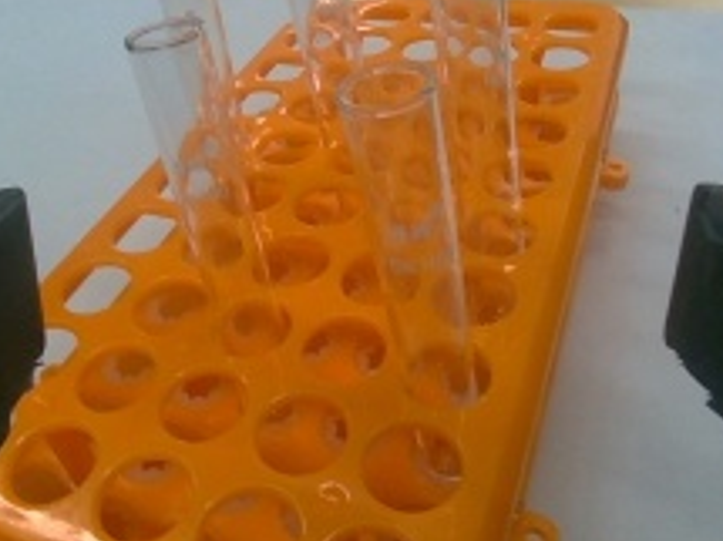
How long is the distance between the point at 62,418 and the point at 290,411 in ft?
0.161

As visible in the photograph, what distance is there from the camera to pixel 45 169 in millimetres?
309

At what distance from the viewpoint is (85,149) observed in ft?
1.046

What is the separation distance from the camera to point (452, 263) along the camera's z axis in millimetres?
138

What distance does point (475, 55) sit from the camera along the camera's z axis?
0.155 metres

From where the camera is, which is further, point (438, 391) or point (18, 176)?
point (18, 176)

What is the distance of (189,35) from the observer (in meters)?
0.128

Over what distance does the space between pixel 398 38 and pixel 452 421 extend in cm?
16.6

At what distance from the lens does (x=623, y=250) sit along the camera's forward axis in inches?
9.70

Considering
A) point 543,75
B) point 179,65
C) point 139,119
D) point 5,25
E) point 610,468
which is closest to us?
point 179,65

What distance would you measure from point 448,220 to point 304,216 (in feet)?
0.241

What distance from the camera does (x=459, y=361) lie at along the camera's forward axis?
0.148m

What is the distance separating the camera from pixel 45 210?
0.944 feet

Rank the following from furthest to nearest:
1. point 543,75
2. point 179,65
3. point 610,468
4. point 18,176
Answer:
1. point 18,176
2. point 543,75
3. point 610,468
4. point 179,65

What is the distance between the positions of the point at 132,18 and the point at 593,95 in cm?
30.1

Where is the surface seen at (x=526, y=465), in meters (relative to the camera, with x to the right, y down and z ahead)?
(0.031, 0.037, 0.146)

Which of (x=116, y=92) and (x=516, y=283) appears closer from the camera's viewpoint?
(x=516, y=283)

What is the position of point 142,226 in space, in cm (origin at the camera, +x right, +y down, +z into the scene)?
(-6.8, -1.4, 22.2)

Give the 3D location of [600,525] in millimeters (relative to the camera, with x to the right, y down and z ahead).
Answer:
(56, 60, 180)

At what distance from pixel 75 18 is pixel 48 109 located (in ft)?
0.359

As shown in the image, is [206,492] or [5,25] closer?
[206,492]

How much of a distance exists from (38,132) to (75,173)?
1.85 inches

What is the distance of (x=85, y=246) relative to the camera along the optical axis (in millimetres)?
192
